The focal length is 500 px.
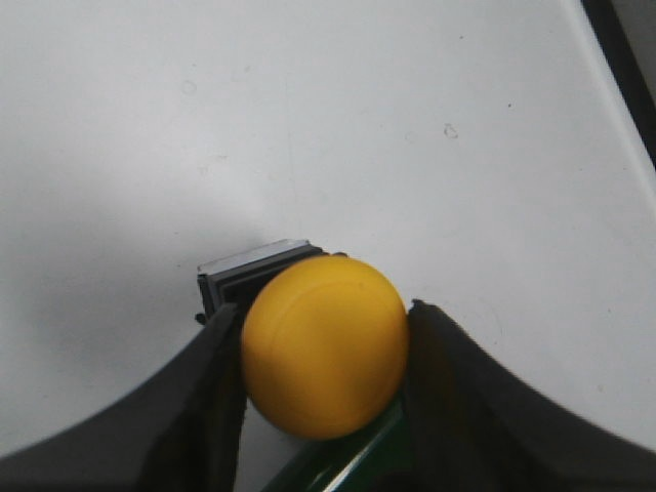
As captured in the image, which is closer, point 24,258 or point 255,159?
point 24,258

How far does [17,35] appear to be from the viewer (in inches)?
6.98

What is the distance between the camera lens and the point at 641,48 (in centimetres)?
28.7

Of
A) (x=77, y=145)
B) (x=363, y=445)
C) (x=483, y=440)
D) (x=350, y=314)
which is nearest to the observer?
(x=483, y=440)

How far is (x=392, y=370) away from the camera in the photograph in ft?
0.368

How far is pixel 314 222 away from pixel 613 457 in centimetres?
17.0

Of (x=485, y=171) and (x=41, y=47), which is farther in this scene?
(x=485, y=171)

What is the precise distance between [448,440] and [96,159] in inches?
6.23

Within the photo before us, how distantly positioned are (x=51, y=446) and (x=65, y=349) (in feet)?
0.452

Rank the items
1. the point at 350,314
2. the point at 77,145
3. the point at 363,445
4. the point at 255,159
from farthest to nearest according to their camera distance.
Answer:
the point at 255,159
the point at 77,145
the point at 363,445
the point at 350,314

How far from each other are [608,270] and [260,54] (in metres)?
0.238

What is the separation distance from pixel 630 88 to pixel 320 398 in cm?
29.2

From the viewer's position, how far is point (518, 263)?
0.902 feet

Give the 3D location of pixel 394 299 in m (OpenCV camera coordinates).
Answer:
(0.015, 0.018, 0.116)

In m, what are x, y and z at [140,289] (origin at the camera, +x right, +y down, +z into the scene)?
(-0.073, 0.026, 0.197)

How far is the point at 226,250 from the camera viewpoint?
210mm

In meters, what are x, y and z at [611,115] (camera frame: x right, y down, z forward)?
(0.168, -0.064, 0.301)

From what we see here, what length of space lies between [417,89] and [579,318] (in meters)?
0.166

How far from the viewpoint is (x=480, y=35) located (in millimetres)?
260

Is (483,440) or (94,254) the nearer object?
(483,440)

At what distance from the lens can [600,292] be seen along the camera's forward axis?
30.2 cm

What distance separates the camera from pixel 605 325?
30.4cm

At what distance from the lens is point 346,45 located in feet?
0.754
